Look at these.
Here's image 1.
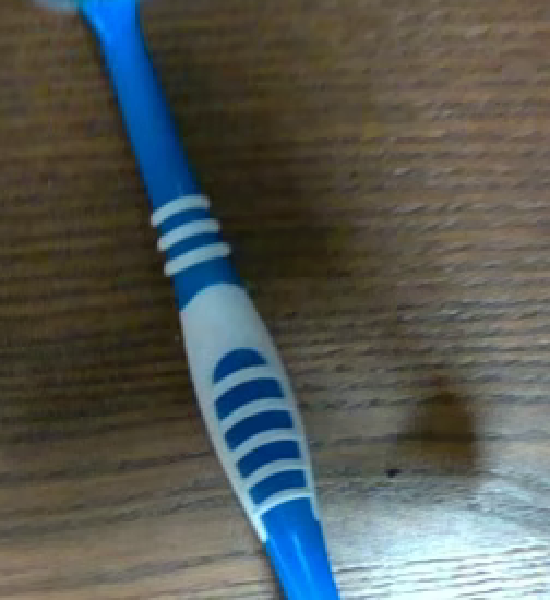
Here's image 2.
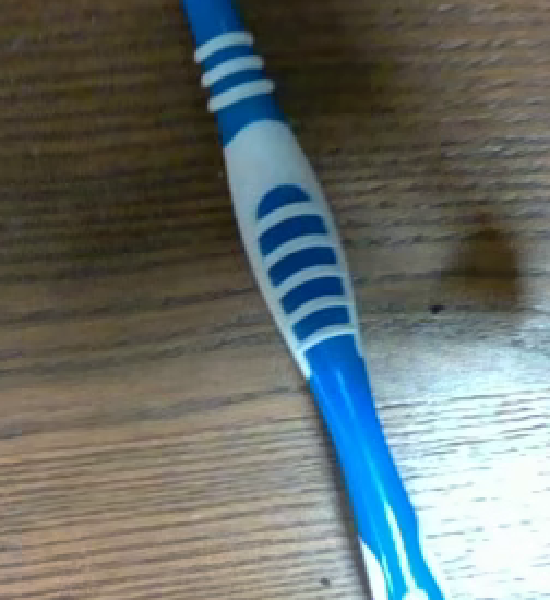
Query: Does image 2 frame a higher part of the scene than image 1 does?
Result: no
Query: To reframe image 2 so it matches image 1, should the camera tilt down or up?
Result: up
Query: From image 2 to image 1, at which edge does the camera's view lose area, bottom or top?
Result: bottom
